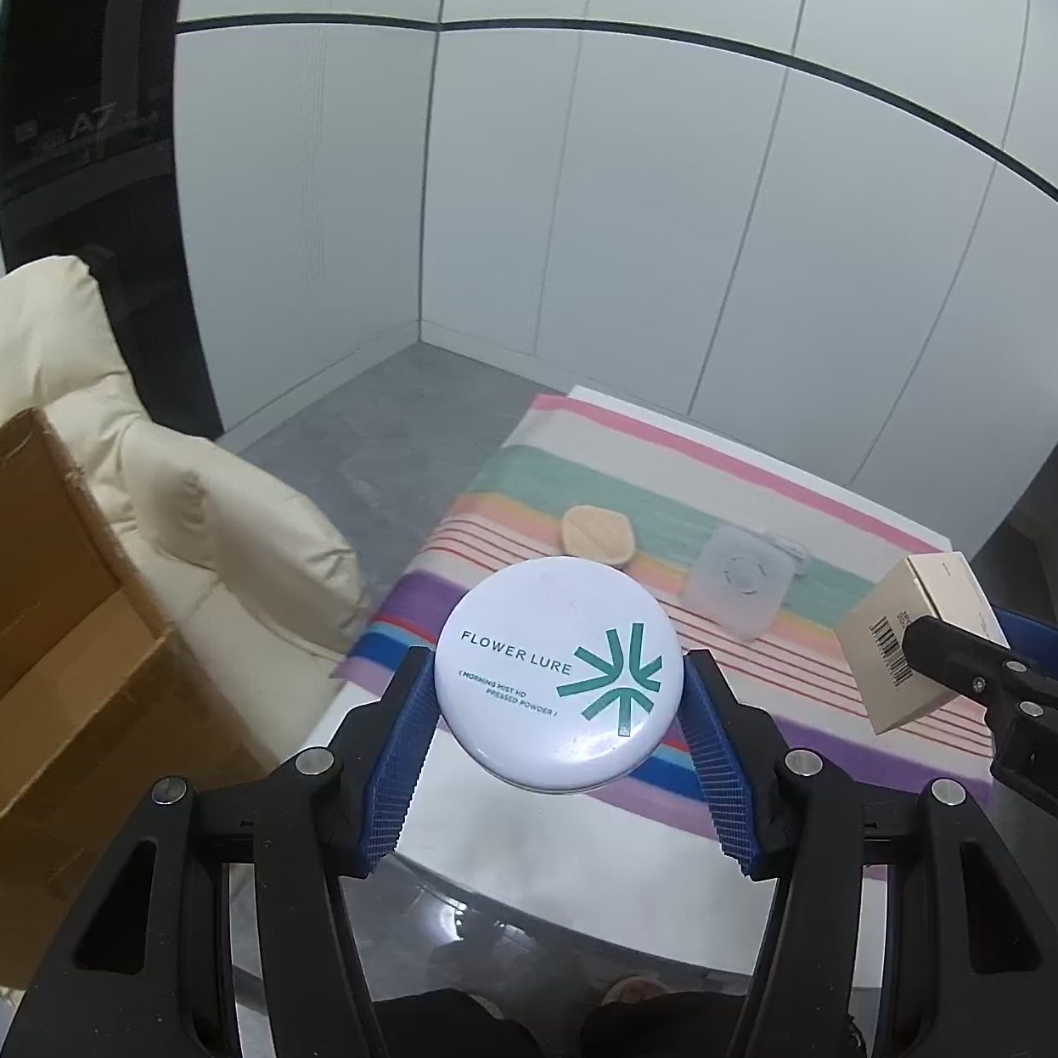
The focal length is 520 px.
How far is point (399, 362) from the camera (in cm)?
146.8
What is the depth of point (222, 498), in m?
0.355
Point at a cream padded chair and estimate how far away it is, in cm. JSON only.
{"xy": [219, 506], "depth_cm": 35.8}
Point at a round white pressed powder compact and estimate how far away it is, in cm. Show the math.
Position in the image: (559, 671)
Edge pixels: (435, 675), (683, 675)
Size in pixels = 683 − 435 = 248 px
Physical size ≈ 5.4 cm
Depth = focal length × physical size / size in pixels = 520 × 5.4 / 248 = 11.3 cm
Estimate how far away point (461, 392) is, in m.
1.384
